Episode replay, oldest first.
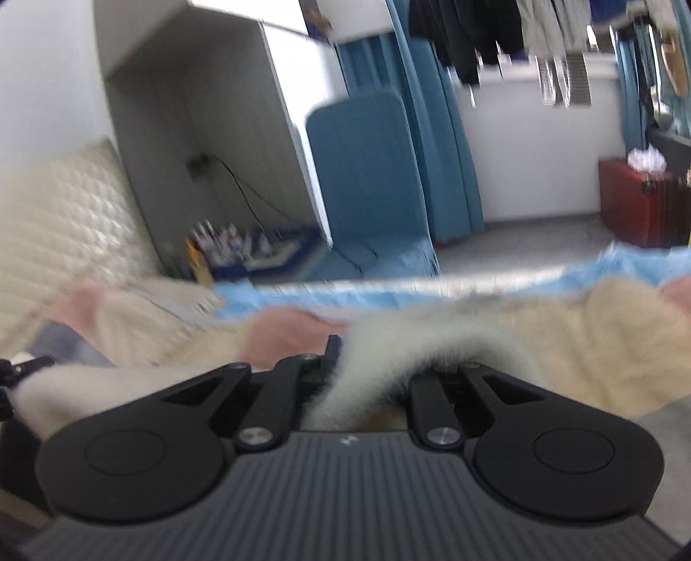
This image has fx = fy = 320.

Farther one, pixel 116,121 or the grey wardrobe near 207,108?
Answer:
the grey wardrobe near 207,108
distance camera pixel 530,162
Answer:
around 1565 mm
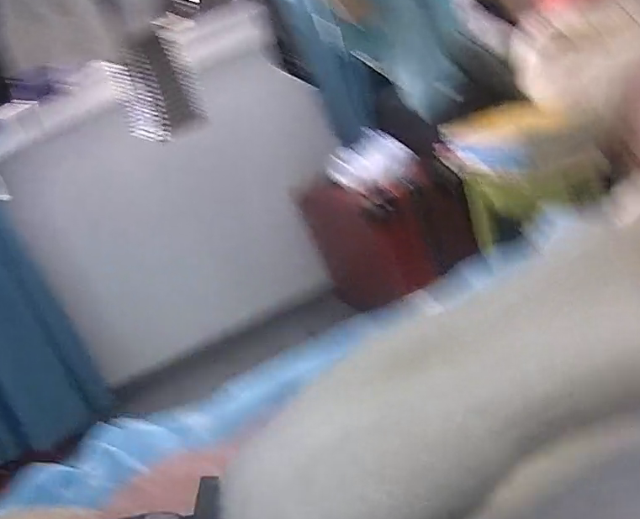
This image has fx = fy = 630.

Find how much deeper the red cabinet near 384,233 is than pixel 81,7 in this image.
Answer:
around 351 mm
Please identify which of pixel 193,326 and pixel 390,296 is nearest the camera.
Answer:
pixel 390,296
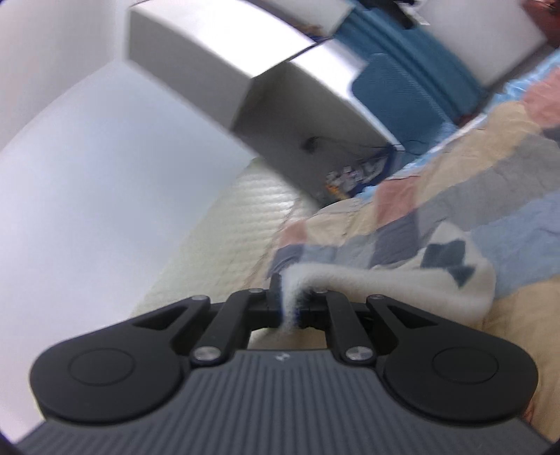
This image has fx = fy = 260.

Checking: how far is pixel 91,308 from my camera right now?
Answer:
around 923 mm
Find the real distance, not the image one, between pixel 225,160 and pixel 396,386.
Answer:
around 1597 mm
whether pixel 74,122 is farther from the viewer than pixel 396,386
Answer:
yep
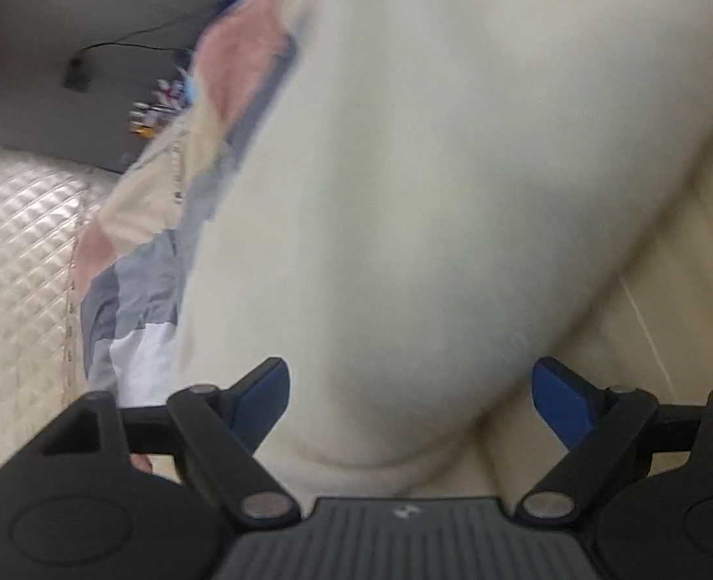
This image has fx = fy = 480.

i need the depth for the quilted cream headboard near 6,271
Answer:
around 889 mm
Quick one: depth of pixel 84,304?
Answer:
around 821 mm
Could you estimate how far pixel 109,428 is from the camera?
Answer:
around 77 mm
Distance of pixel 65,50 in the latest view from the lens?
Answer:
around 1154 mm
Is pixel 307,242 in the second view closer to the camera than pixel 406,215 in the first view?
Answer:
nope
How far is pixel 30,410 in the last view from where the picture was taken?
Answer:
around 823 mm
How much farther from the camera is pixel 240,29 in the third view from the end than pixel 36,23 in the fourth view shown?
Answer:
841 mm
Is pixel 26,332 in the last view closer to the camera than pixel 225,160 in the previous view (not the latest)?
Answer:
yep
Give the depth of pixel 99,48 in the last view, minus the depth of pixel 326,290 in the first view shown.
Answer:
616 mm
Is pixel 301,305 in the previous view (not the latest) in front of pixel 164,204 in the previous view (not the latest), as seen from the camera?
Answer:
yep
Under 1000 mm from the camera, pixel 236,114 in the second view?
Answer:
nope
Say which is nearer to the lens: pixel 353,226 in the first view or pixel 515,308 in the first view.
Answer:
pixel 515,308 in the first view
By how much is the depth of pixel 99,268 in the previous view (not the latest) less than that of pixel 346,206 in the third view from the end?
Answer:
581 mm
